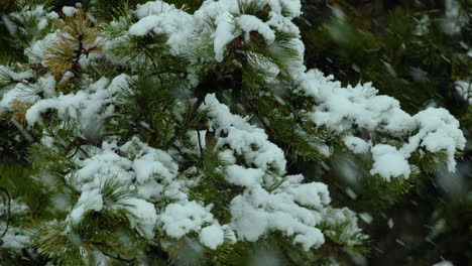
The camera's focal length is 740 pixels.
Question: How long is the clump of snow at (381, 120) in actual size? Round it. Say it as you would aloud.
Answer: thirty-nine centimetres

